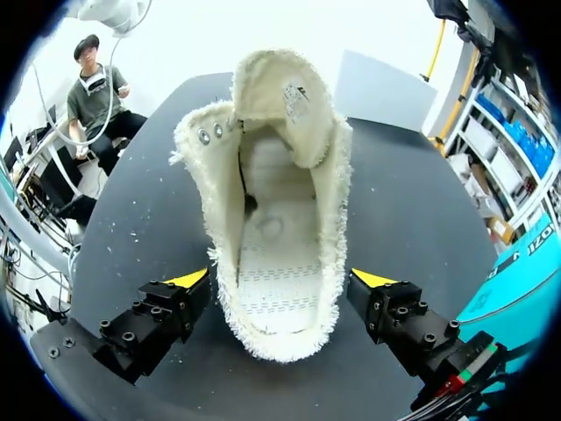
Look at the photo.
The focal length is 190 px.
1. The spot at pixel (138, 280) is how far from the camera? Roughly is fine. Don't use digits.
One hundred seventeen millimetres.
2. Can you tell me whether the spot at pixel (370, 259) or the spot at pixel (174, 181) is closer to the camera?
The spot at pixel (370, 259).
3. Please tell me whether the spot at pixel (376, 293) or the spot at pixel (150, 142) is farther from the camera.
The spot at pixel (150, 142).
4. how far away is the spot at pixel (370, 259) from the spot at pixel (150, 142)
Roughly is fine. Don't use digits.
Three hundred forty-six millimetres.
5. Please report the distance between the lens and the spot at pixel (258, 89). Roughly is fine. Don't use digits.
One hundred seventeen millimetres.
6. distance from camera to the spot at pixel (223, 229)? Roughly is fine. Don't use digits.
One hundred four millimetres.
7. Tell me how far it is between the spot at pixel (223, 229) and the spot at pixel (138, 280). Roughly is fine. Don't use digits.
One hundred four millimetres.
